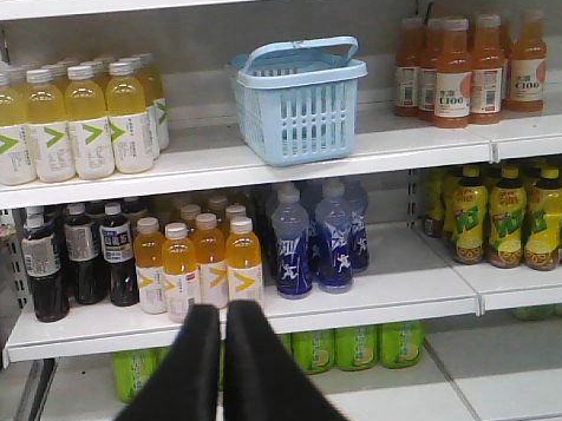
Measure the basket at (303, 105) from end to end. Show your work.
Actual span: about 19.4 cm
Edge pixels: (293, 41), (312, 160)
Apparent span = sqrt((312 - 293)^2 + (160 - 41)^2) = 121 px
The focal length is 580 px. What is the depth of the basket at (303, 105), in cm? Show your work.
Distance from the camera = focal length * actual span / apparent span = 580 * 19.4 / 121 = 93.0 cm
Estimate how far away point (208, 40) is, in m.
1.255
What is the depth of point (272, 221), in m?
1.117
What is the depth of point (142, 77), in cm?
103.4
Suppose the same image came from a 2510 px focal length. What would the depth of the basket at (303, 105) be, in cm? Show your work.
Distance from the camera = focal length * actual span / apparent span = 2510 * 19.4 / 121 = 402.4 cm
